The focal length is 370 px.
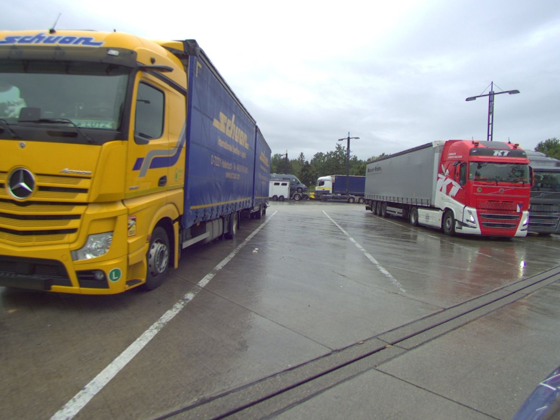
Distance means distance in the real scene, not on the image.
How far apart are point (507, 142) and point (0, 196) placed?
16275 millimetres

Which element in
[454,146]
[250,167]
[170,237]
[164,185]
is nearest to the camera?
[164,185]

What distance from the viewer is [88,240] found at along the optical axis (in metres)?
4.24

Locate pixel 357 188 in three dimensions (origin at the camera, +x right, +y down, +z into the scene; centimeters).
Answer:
(1214, -337, 5896)

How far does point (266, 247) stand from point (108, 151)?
6.23 m

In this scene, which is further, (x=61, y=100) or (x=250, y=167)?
(x=250, y=167)

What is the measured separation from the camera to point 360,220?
69.7ft

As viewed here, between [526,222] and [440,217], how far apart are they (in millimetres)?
3162

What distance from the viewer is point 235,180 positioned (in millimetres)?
10397

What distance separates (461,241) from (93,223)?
1252cm

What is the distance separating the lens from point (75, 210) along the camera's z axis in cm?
416

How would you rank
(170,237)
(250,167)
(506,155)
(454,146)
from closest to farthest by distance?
(170,237) → (250,167) → (506,155) → (454,146)

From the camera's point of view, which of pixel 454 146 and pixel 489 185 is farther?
pixel 454 146

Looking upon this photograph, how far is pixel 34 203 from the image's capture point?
177 inches

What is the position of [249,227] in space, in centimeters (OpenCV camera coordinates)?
(-120, 68, 1439)

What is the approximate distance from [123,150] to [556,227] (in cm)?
1887

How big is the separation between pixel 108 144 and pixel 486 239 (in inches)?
557

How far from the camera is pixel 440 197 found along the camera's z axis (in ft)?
54.8

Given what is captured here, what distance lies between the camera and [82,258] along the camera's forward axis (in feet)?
13.8

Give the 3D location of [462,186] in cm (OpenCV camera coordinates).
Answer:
(711, -90, 1483)

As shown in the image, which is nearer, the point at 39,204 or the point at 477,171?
the point at 39,204

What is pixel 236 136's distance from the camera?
1022cm

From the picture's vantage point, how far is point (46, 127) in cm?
411
